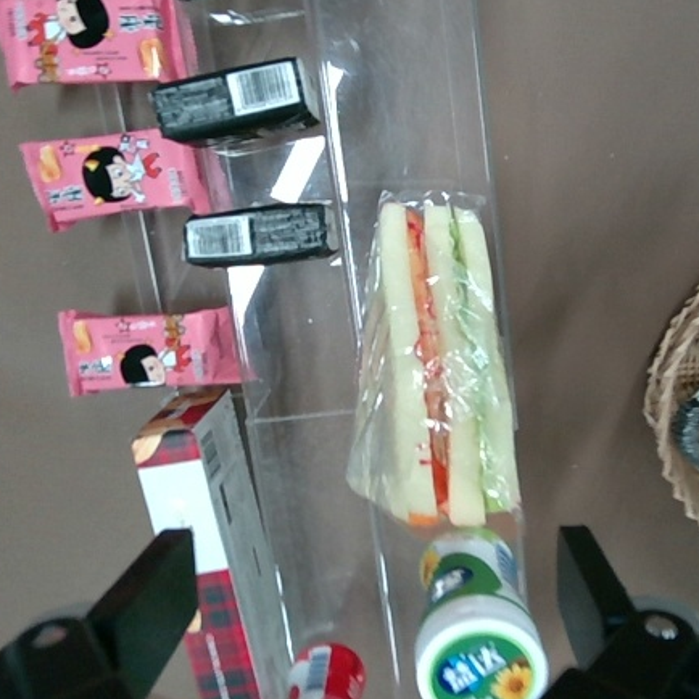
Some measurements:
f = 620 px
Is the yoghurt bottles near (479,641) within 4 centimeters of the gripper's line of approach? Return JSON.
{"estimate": false}
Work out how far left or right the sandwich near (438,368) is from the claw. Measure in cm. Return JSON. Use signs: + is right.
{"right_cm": 1.6}
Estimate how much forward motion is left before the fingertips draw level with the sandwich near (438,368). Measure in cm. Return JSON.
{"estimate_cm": 9.4}
